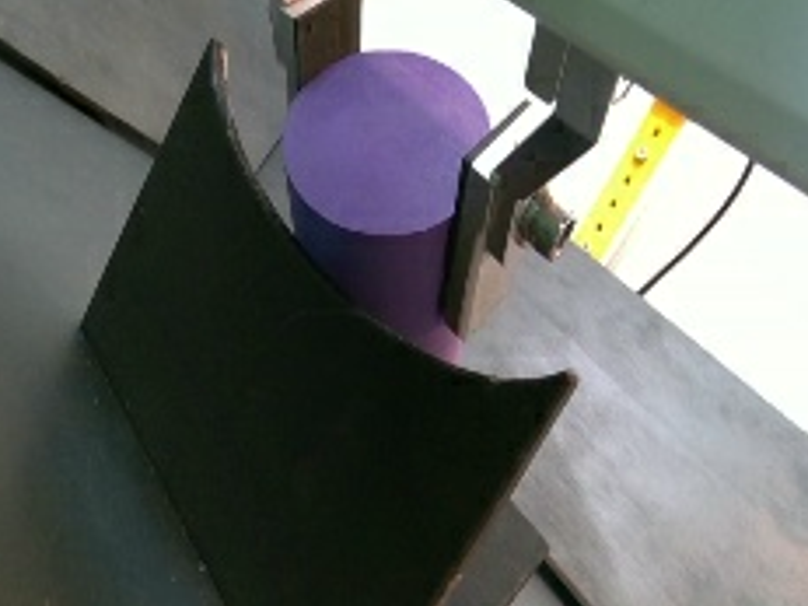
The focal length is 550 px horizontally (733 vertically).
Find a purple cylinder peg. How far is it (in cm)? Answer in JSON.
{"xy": [376, 148], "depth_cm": 12.6}
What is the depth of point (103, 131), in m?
0.346
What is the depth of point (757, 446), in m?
0.346
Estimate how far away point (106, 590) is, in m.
0.103
